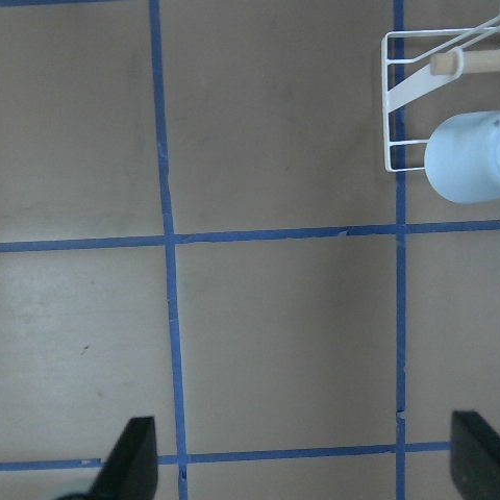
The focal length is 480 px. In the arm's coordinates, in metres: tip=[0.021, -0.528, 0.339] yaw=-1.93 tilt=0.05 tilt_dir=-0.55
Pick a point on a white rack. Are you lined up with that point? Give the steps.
White rack: pixel (448, 59)
Going straight down, the gripper lands at: (274, 285)
Offset right in the picture ≈ 0.109 m
Offset up in the picture ≈ 0.167 m
Picture right, in the arm's axes = (cos(yaw), sin(yaw)) = (cos(-1.93), sin(-1.93)) = (-0.352, -0.936)
Picture up, in the arm's axes = (-sin(yaw), cos(yaw)) = (0.936, -0.352)
Move = offset right × picture right + offset up × picture up = 0.109 × (-0.352, -0.936) + 0.167 × (0.936, -0.352) = (0.118, -0.161) m
New position = tip + move = (0.021, -0.528) + (0.118, -0.161) = (0.139, -0.689) m
Distance to move = √(0.118² + (-0.161)²) = 0.200 m
Lined up (within 0.02 m)? 0.200 ≥ 0.02, so no
